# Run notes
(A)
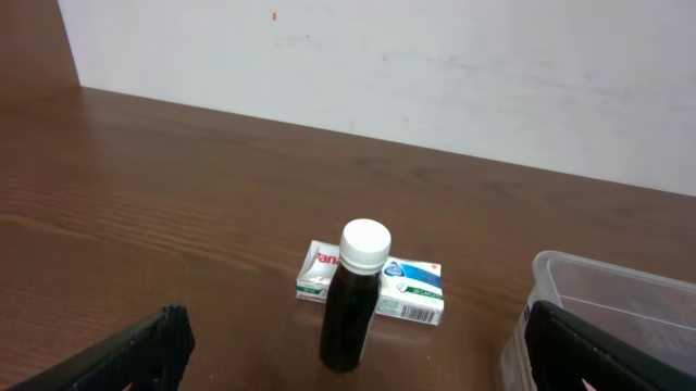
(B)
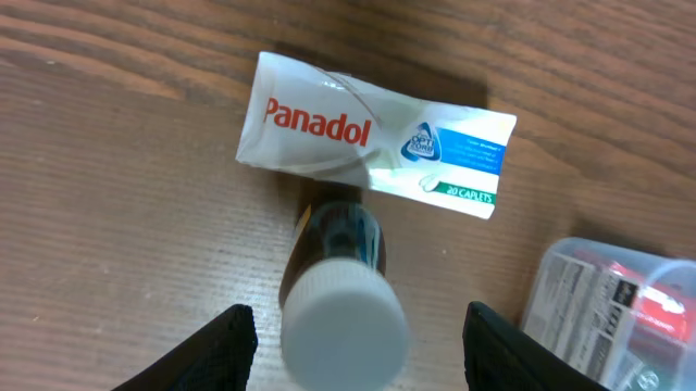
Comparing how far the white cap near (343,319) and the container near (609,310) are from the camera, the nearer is the white cap.
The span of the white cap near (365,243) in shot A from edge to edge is 3 cm.
